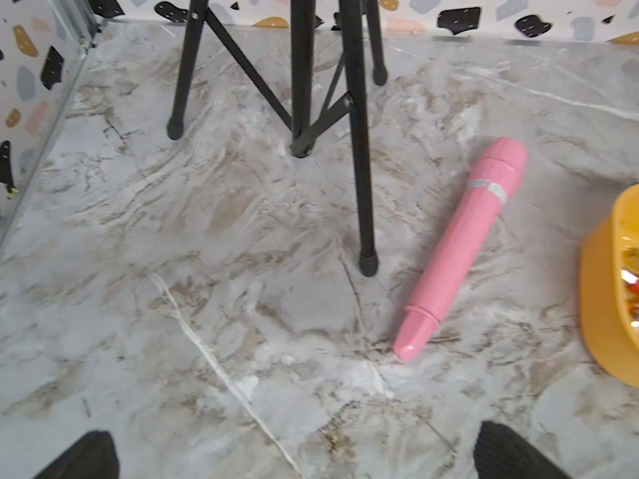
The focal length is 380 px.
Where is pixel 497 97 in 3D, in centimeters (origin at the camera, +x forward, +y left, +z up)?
(46.1, -21.2, 16.0)

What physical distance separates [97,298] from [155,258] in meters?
0.060

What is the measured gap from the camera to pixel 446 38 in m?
0.503

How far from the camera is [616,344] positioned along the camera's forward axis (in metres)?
0.298

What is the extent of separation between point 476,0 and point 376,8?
0.686 feet

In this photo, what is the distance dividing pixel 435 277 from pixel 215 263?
199 millimetres

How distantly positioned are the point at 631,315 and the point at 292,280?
0.979ft

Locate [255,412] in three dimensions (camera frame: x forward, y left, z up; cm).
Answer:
(30.1, 5.2, -12.9)

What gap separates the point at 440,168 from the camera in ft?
1.354

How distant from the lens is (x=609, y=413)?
320mm

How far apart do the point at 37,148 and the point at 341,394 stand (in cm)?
45.8

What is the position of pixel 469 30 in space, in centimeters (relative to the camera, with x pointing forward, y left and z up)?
(50.6, -19.9, 26.1)

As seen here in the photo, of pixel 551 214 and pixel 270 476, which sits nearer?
pixel 270 476

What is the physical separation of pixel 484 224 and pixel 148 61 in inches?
17.02

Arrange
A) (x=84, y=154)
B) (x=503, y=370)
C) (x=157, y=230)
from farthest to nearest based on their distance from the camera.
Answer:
(x=84, y=154), (x=157, y=230), (x=503, y=370)

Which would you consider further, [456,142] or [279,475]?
[456,142]

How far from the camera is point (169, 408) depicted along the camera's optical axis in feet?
0.978

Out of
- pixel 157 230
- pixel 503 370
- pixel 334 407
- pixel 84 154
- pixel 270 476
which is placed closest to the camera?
pixel 270 476

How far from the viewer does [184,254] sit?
0.353 m

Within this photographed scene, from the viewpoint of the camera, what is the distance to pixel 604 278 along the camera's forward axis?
12.40 inches

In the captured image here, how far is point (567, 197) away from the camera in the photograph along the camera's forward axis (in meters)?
0.407

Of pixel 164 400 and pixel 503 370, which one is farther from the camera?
pixel 503 370

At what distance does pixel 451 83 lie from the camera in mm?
468
